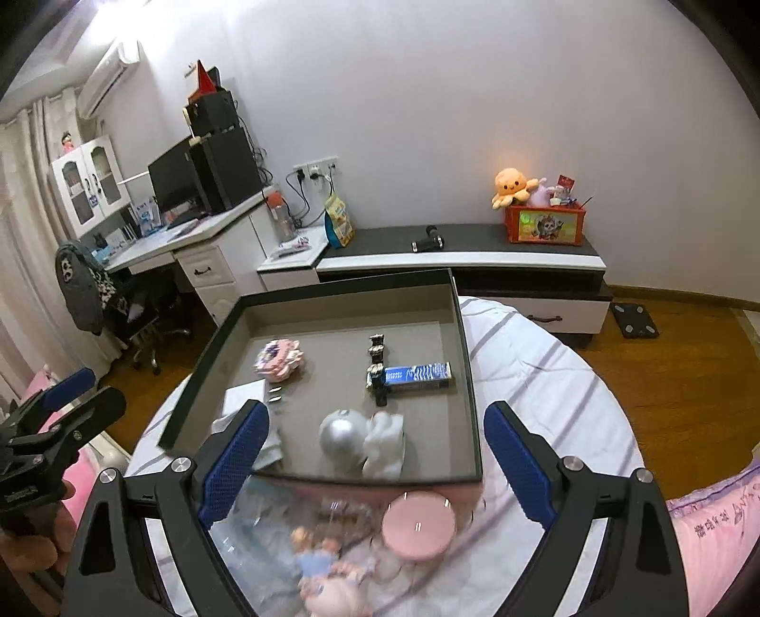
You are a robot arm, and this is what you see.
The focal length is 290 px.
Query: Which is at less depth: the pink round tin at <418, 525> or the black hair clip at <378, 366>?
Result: The pink round tin
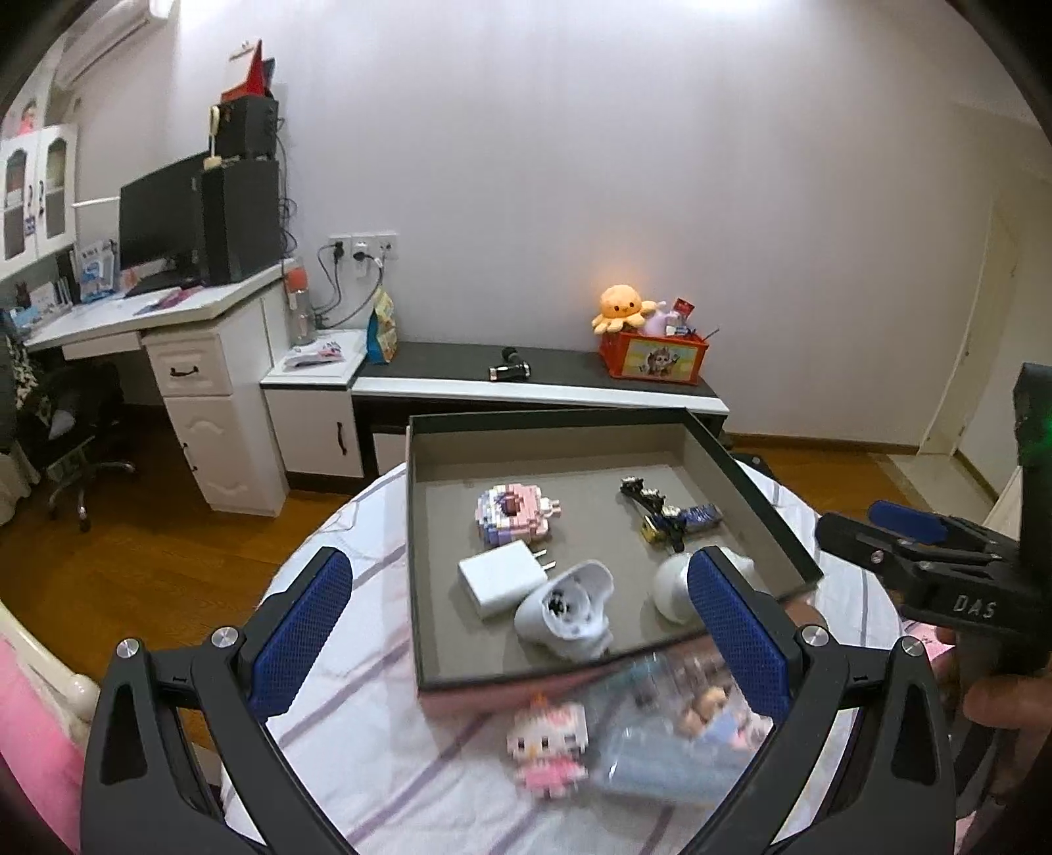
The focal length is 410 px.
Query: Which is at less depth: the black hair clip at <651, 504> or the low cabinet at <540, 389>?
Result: The black hair clip
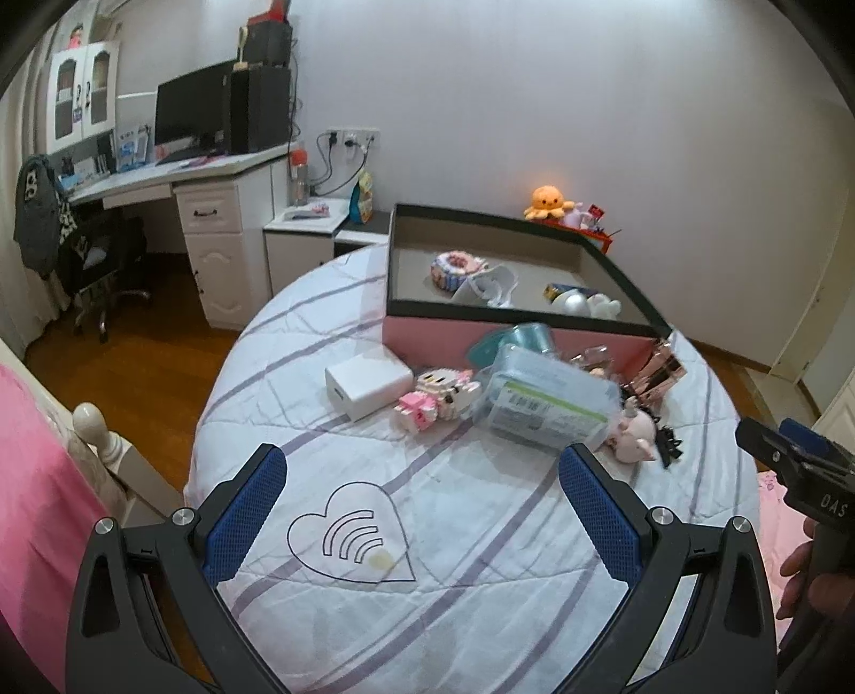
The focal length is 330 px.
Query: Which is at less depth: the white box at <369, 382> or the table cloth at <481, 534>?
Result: The table cloth
